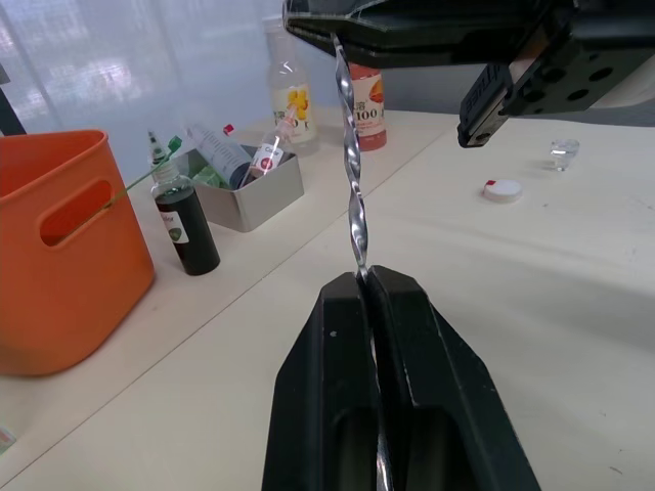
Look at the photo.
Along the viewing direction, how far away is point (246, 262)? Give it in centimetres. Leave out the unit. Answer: 42.0
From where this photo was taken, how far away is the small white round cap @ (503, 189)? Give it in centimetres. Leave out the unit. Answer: 43.2
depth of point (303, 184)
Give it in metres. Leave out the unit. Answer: 0.548
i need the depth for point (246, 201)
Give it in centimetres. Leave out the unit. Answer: 45.0
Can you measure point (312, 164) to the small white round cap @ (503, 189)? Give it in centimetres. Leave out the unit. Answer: 27.5
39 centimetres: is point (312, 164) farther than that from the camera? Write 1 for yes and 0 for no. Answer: 1
